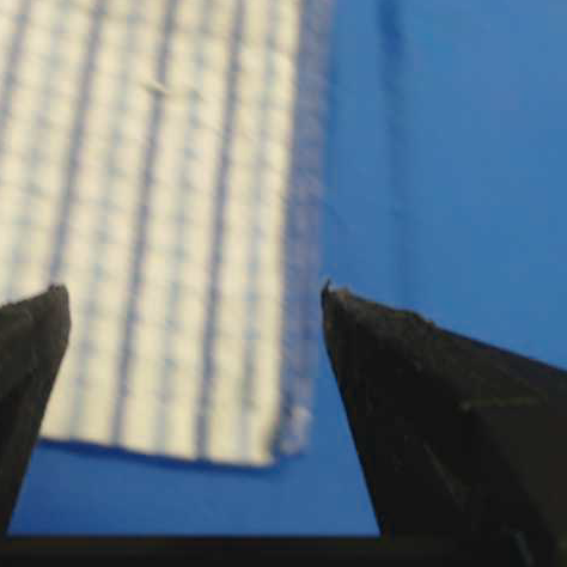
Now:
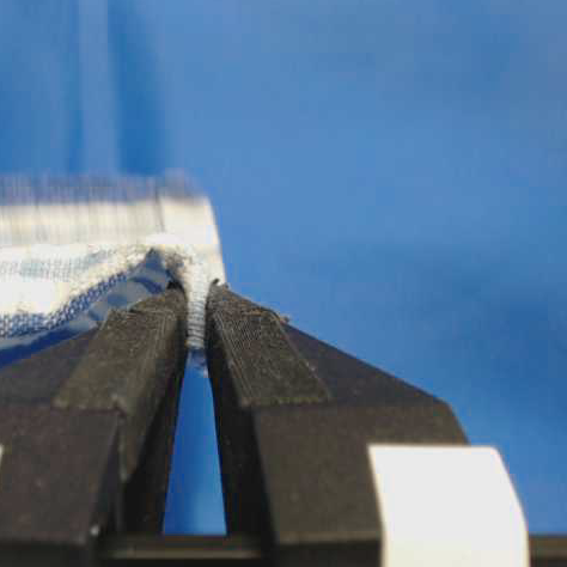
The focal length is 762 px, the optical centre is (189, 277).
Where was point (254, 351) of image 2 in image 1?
on the gripper
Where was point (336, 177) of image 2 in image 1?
out of view
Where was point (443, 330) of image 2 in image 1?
out of view
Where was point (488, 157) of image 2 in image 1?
out of view
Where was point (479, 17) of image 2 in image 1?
out of view
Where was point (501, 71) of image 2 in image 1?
out of view
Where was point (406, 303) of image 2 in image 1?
out of view
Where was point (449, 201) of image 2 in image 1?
out of view
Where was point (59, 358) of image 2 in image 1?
on the gripper
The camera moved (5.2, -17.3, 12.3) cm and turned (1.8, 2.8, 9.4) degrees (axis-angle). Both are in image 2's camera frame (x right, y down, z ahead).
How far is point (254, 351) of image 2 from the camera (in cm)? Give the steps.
In image 1: it moves with the camera, so can't triangulate
Depth ≈ 10.6 cm
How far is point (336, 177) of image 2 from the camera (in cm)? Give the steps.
In image 1: out of view, so can't triangulate
Depth ≈ 25.9 cm
